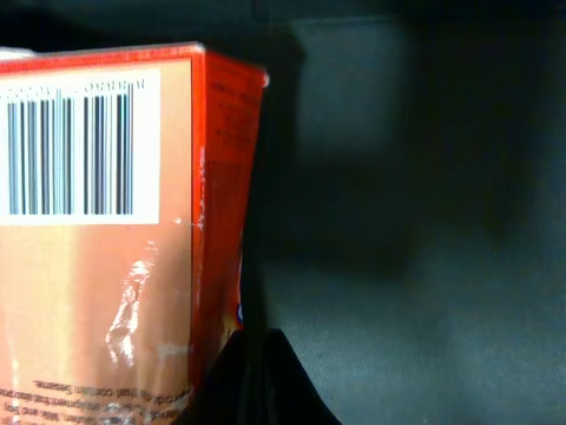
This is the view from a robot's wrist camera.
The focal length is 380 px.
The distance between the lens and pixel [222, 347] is 8.3 cm.
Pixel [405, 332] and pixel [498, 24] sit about 9.5 cm from each other.
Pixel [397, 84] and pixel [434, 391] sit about 9.7 cm from each other.
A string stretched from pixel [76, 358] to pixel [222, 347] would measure 2.9 cm.
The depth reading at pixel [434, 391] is 12.5 cm.
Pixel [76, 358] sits 7.0 cm from the camera.
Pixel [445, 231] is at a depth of 12.0 cm.
